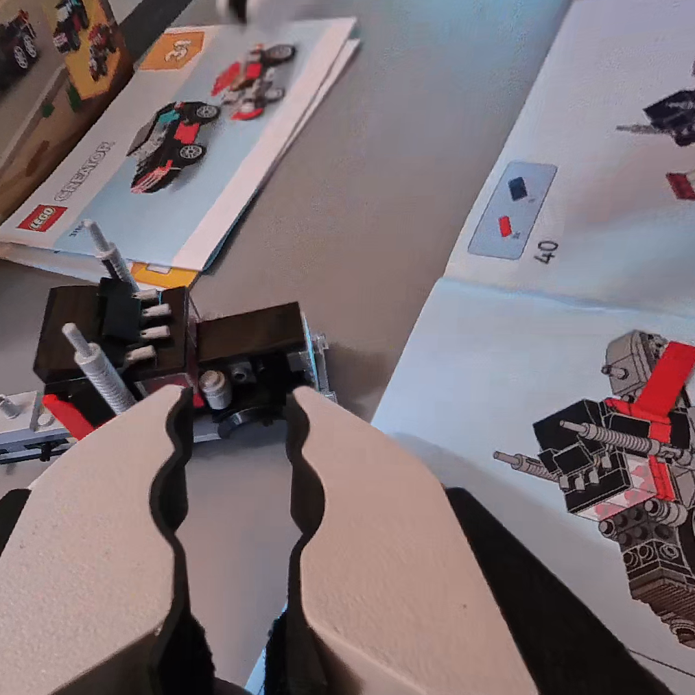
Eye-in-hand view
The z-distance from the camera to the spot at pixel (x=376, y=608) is 7.0 cm.
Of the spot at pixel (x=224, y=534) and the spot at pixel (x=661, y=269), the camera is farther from the spot at pixel (x=661, y=269).
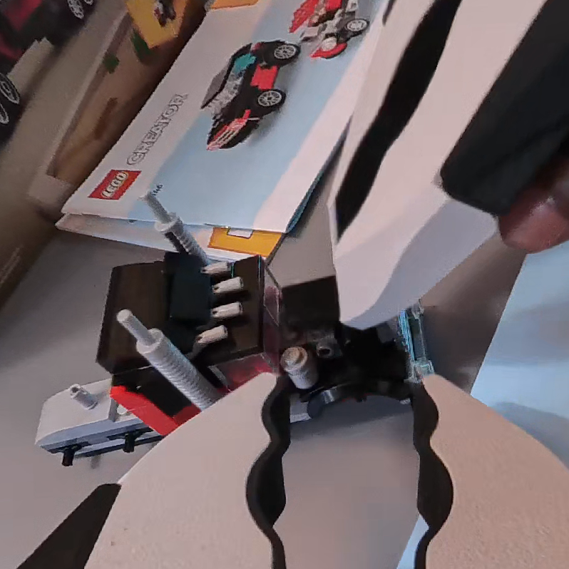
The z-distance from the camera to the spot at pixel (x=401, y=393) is 15.9 cm.
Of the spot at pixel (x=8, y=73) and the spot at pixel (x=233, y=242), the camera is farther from the spot at pixel (x=8, y=73).
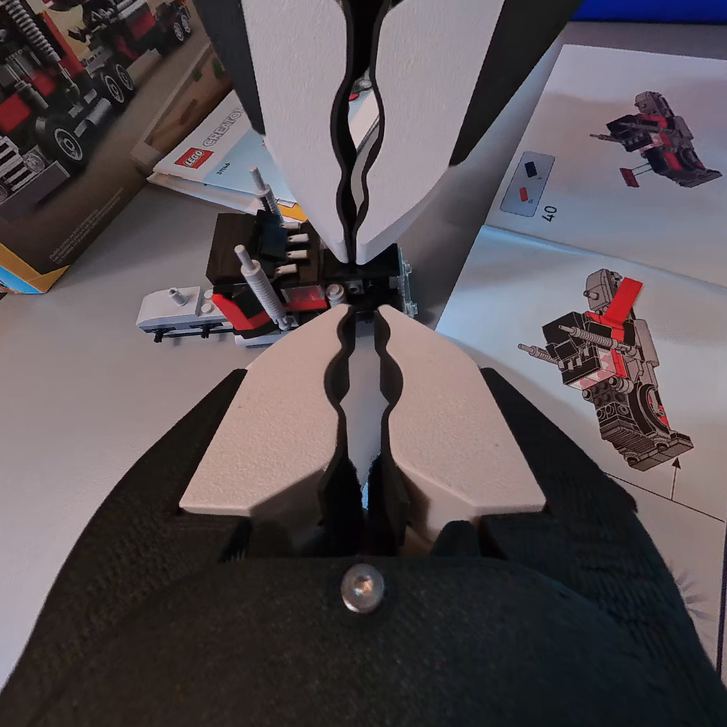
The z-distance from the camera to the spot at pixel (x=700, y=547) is 12.9 cm.
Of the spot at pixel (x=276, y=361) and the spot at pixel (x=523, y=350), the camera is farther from the spot at pixel (x=523, y=350).
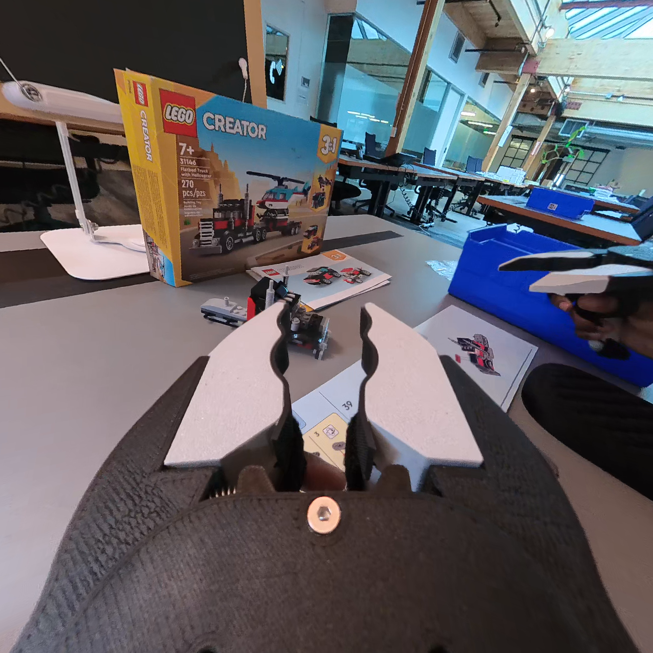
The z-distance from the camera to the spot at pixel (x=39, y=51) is 23.4 cm.
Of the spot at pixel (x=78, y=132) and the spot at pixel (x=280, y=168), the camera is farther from the spot at pixel (x=78, y=132).
